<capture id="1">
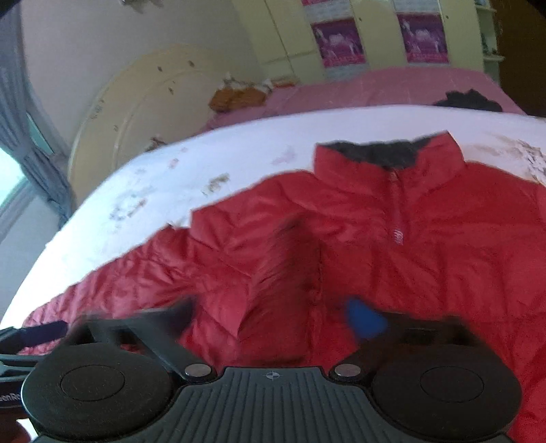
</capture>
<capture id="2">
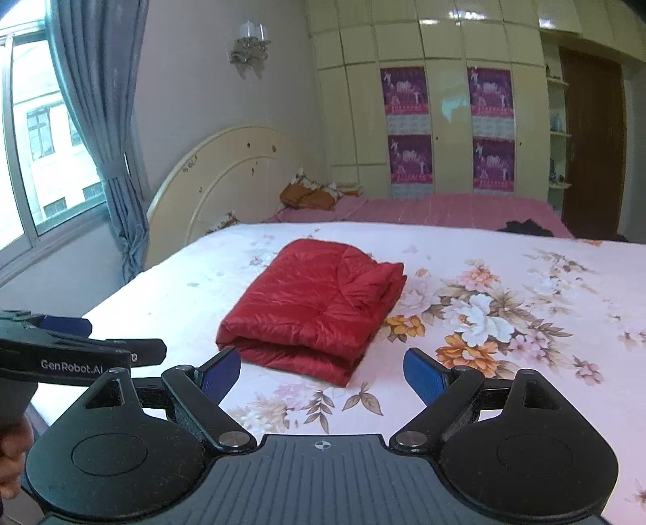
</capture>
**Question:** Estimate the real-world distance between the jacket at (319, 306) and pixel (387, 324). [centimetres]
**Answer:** Roughly 11.6cm

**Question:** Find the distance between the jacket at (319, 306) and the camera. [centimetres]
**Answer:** Roughly 44.5cm

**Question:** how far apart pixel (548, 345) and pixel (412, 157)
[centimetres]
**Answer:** Roughly 232.6cm

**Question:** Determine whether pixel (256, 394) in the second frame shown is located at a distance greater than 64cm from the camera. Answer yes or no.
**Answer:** No

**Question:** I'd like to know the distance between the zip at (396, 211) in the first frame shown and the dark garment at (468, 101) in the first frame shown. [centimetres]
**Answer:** Roughly 86.8cm

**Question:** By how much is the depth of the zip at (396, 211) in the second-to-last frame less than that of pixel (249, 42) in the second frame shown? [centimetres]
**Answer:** 113.5cm

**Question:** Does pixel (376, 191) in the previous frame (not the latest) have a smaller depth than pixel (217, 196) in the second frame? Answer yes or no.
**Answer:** Yes

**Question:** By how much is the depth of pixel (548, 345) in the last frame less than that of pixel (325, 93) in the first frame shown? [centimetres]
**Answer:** 99.3cm

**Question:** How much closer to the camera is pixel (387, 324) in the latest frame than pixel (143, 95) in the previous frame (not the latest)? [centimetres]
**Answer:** 60.8cm

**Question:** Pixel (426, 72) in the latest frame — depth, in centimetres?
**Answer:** Roughly 192.4cm

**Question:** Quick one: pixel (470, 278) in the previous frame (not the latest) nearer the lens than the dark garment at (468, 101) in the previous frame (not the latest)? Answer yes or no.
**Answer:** Yes

